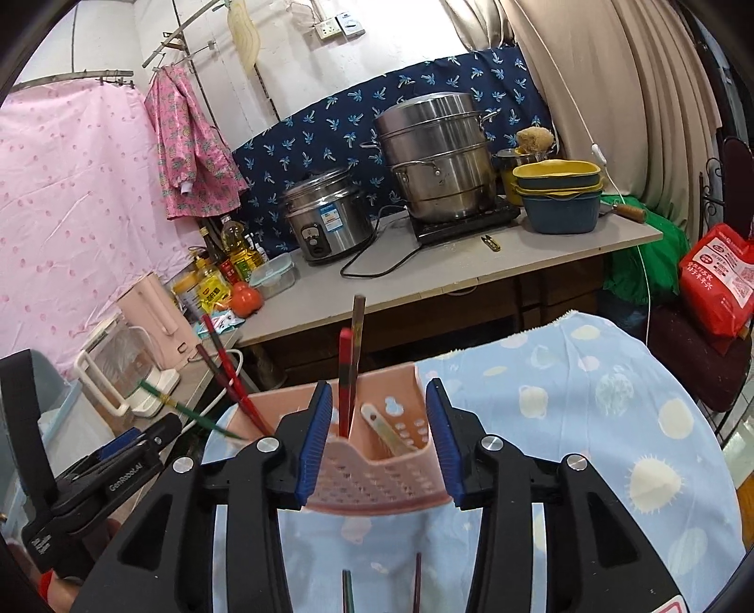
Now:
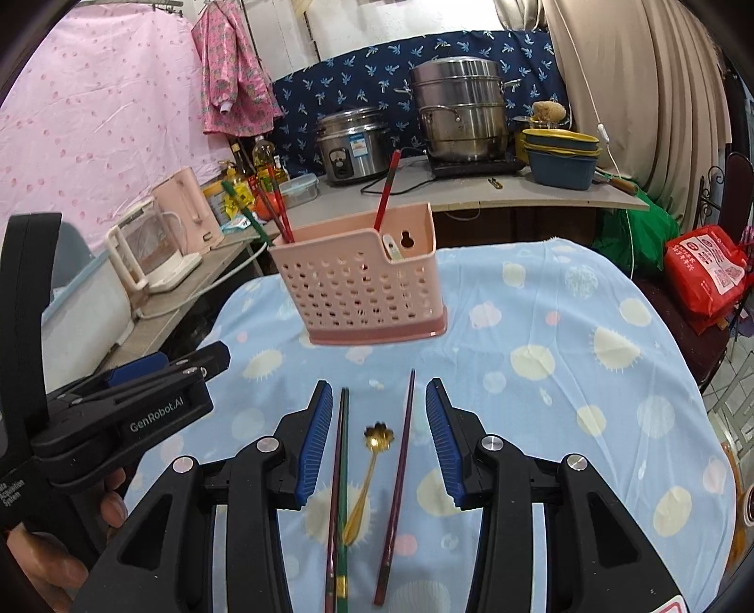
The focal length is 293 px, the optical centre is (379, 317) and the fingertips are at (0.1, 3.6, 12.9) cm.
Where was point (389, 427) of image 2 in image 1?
out of view
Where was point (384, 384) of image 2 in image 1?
[388, 567]
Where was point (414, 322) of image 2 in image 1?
[415, 498]
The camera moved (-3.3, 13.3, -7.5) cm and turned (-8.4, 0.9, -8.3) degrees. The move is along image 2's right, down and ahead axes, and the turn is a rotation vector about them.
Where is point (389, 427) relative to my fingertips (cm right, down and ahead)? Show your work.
Match in image 1: out of view, so can't triangulate
Estimated depth ≈ 27.0 cm
Right of the camera ≈ 1.0 cm
Down from the camera ≈ 10.7 cm
Offset = (right, down, depth) - fingertips = (1.0, 10.7, 27.0) - (0.1, 3.6, 12.9) = (0.9, 7.1, 14.1) cm
Between the fingers? no
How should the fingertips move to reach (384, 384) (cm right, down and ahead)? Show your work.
Match in image 1: (388, 567)
Lens distortion: too large to triangulate
Estimated depth ≈ 31.2 cm
Right of the camera = (x - centre x) × depth / focal length = (384 - 379) × 31.2 / 293 = 0.5 cm
Down from the camera = (y - centre y) × depth / focal length = (384 - 317) × 31.2 / 293 = 7.1 cm
Offset = (right, down, depth) - fingertips = (0.5, 7.1, 31.2) - (0.1, 3.6, 12.9) = (0.4, 3.5, 18.3) cm
Between the fingers? no
